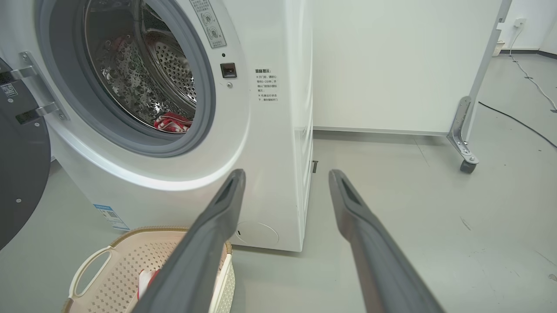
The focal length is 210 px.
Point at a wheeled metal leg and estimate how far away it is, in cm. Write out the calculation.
Location: (471, 161)
Edges: (458, 107), (465, 172)
Apparent size = sqrt((465 - 458)^2 + (172 - 107)^2) = 65 px
True size: about 23.9 cm
Depth = focal length * true size / apparent size = 210 * 23.9 / 65 = 77.2 cm
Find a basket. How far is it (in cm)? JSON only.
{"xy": [140, 251], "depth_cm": 48.4}
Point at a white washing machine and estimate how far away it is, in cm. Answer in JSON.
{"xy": [136, 65], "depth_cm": 62.4}
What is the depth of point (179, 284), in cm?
5.3
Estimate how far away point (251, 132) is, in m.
0.335
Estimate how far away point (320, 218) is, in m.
0.625
